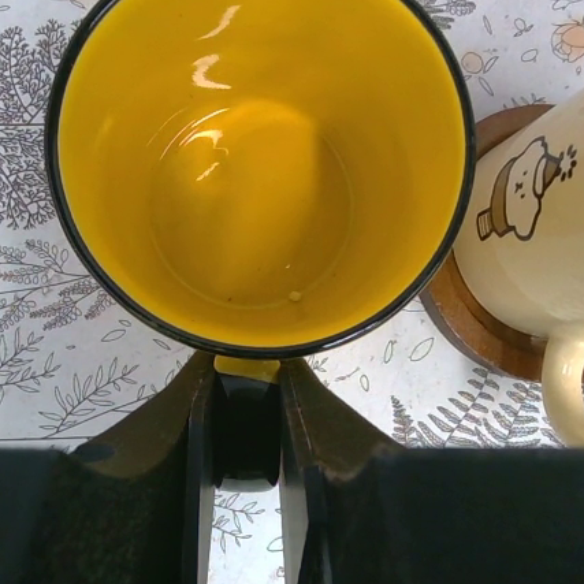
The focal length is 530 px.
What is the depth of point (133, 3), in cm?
11.0
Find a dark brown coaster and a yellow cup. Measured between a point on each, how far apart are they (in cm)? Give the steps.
Dark brown coaster: at (493, 343), depth: about 19.9 cm
Yellow cup: at (261, 121), depth: about 15.4 cm
Offset in the image plane: about 11.1 cm
Depth offset = 19.9 - 15.4 = 4.5 cm
Straight-line distance = sqrt(offset in the image plane^2 + depth offset^2) = sqrt(11.1^2 + 4.5^2) = 12.0 cm
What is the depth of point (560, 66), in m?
0.222
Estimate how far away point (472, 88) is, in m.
0.218
